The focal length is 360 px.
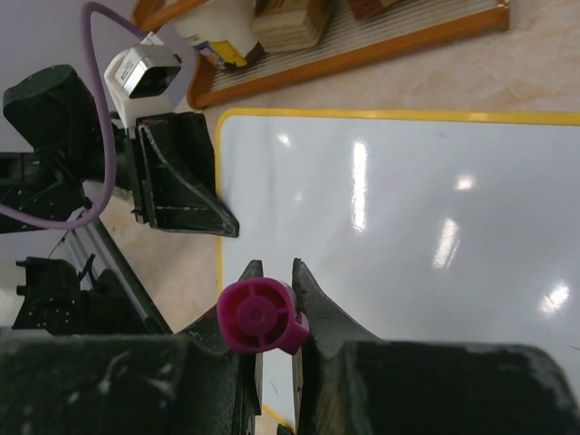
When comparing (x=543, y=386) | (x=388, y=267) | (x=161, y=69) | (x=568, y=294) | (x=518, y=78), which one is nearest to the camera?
(x=543, y=386)

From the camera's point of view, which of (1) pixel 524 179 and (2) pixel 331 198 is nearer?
(1) pixel 524 179

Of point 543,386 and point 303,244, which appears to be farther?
point 303,244

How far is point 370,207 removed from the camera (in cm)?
22.6

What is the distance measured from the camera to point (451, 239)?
0.196 meters

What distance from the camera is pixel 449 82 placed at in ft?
1.329

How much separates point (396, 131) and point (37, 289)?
0.443 meters

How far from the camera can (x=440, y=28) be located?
415 mm

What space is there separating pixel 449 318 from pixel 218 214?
0.202 meters

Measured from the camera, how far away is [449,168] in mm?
189

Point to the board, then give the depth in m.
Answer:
(408,227), 0.212 m

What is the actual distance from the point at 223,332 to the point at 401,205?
165 mm

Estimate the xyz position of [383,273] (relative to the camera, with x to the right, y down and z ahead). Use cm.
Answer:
(6.1, 3.4, 22.9)

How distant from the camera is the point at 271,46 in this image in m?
0.564

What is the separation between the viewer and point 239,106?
599mm

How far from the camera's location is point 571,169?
15.5 cm

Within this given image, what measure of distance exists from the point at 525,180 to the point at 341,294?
0.448 ft

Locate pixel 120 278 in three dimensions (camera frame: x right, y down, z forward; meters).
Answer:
(-0.273, 0.094, 0.571)
